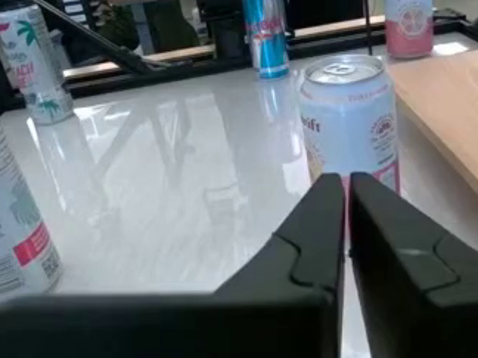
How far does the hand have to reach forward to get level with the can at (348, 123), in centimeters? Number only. 12.9
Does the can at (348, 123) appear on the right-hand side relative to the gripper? Yes.
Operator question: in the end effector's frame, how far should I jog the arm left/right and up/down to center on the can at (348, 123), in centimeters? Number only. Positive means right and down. 1.5, 3.0
